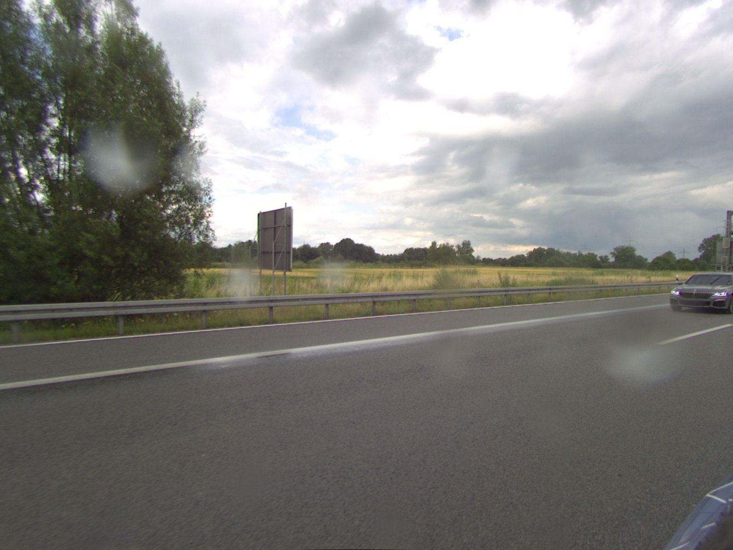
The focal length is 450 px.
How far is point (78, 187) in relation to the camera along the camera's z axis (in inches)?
417

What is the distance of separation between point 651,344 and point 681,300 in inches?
422

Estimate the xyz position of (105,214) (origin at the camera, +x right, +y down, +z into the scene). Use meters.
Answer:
(-7.20, -1.60, 12.34)

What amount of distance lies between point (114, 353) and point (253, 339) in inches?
105

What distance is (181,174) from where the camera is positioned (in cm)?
1392

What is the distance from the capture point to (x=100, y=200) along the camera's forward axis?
11.3m

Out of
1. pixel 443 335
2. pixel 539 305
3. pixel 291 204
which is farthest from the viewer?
pixel 539 305

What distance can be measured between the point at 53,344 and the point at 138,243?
4.10m

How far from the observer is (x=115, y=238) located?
36.7ft

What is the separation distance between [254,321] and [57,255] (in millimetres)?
5308

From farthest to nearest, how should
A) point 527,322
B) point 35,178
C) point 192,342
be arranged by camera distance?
point 35,178 → point 527,322 → point 192,342

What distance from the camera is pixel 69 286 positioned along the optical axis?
11037 mm

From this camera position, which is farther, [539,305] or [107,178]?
[539,305]

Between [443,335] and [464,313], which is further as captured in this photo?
[464,313]

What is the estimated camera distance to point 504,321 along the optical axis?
1309 cm

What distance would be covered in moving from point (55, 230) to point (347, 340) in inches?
336

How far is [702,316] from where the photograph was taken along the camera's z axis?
15029 mm

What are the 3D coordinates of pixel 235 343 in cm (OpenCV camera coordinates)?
(-261, 131, 899)

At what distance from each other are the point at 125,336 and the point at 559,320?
11536 mm

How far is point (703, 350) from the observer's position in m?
8.59

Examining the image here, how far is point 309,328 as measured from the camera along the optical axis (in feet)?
36.8

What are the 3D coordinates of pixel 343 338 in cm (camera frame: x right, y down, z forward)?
(-49, 130, 958)

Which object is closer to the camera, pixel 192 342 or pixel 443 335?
pixel 192 342
